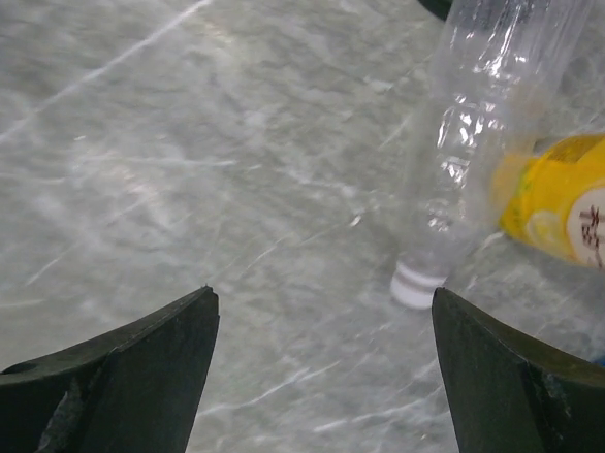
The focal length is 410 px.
After turning the image a quarter turn counterclockwise, would the yellow juice bottle located at (583,203) sit below or above the white cap located at (411,288)? Format: JSON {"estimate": "above"}
If you rotated the image a half turn, which side of the white cap located at (411,288) would the yellow juice bottle located at (583,203) be on, left or right? Format: JSON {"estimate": "left"}
